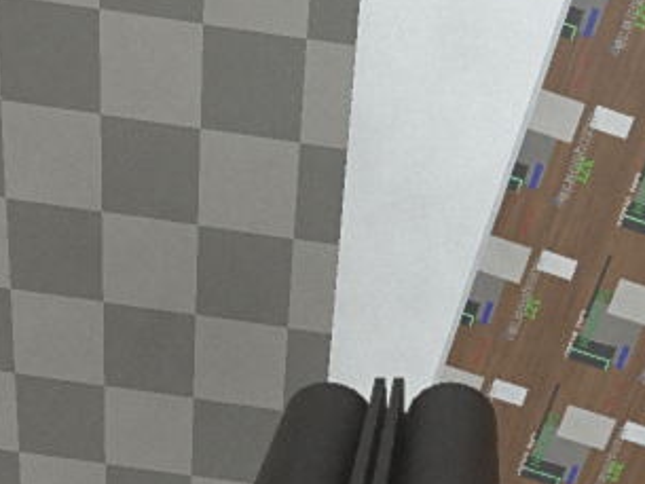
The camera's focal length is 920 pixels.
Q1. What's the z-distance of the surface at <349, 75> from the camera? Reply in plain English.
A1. In camera coordinates, the surface at <349, 75> has a depth of 25.9 centimetres.

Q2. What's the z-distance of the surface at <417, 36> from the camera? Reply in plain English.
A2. In camera coordinates, the surface at <417, 36> has a depth of 25.3 centimetres.

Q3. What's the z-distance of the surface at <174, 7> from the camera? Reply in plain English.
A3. In camera coordinates, the surface at <174, 7> has a depth of 26.4 centimetres.

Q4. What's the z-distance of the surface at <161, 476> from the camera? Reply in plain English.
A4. In camera coordinates, the surface at <161, 476> has a depth of 30.6 centimetres.

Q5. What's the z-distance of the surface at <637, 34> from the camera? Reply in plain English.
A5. In camera coordinates, the surface at <637, 34> has a depth of 94.0 centimetres.

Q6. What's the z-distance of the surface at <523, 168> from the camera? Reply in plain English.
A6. In camera coordinates, the surface at <523, 168> has a depth of 100.0 centimetres.

